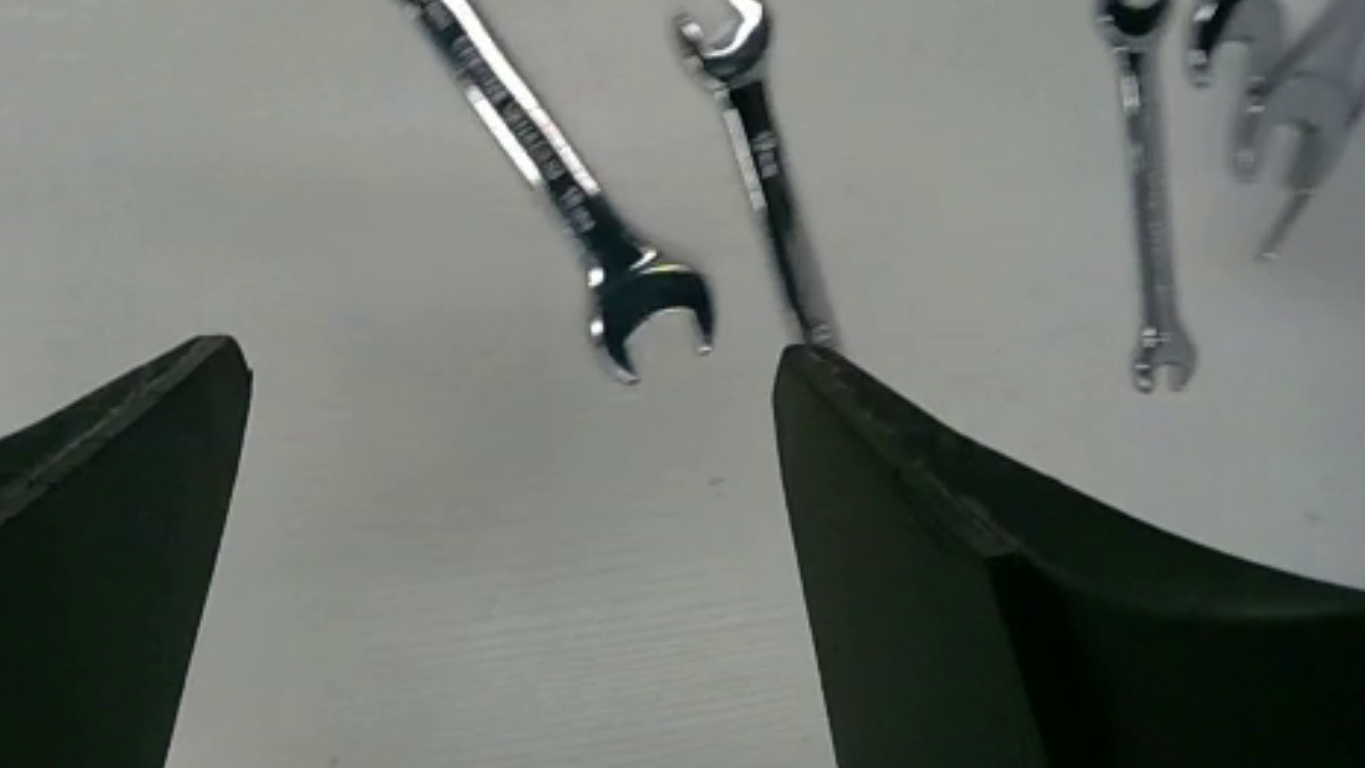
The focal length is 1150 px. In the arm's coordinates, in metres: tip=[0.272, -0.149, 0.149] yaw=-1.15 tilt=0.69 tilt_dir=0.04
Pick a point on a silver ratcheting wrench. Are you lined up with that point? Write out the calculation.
Silver ratcheting wrench: at (1134, 25)
Spot straight below the gripper: (367, 168)
Gap right in the image ≈ 0.213 m
Gap up in the image ≈ 0.031 m
Image right, in the arm's axes = (cos(yaw), sin(yaw)) = (cos(-1.15), sin(-1.15)) = (0.408, -0.913)
Image up, in the arm's axes = (-sin(yaw), cos(yaw)) = (0.913, 0.408)
Move = gap right × image right + gap up × image up = 0.213 × (0.408, -0.913) + 0.031 × (0.913, 0.408) = (0.115, -0.182) m
Goal = tip + move = (0.272, -0.149) + (0.115, -0.182) = (0.387, -0.331) m
Length of the move = √(0.115² + (-0.182)²) = 0.215 m
Lined up (within 0.02 m)? 0.215 ≥ 0.02, so no
